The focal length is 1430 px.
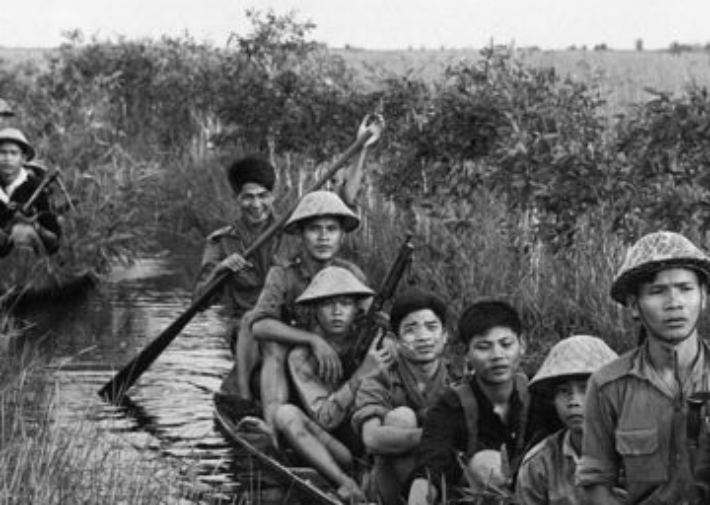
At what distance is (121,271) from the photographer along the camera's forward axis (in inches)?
734

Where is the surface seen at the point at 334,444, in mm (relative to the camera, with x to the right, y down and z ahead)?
(-131, 1212, 8995)

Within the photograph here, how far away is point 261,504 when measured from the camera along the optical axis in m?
8.92

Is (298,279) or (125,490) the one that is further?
(298,279)

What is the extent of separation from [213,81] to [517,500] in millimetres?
16917

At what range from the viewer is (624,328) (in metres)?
10.1

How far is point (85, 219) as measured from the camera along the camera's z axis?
1702cm

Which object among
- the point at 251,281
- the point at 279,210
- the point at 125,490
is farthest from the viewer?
the point at 279,210

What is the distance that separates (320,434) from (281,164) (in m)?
11.1

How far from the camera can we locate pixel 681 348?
5678 millimetres

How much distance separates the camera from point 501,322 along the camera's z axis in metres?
7.17

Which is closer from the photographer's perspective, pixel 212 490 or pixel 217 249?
pixel 212 490

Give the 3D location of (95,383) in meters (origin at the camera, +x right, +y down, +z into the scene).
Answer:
(-2.22, 1.13, 12.36)

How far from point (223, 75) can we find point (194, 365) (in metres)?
9.40

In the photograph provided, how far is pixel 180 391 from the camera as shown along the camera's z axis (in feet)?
40.2

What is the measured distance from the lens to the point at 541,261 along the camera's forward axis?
39.2 ft

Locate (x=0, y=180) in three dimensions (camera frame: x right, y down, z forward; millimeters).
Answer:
(-3947, -795, 16268)

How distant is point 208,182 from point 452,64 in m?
8.13

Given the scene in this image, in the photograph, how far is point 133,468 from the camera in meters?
6.79

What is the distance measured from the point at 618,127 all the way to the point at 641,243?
506 cm

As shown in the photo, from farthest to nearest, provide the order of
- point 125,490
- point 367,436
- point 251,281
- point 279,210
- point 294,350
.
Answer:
point 279,210 > point 251,281 > point 294,350 > point 367,436 > point 125,490

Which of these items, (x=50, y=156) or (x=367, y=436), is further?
(x=50, y=156)

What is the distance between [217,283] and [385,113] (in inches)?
170
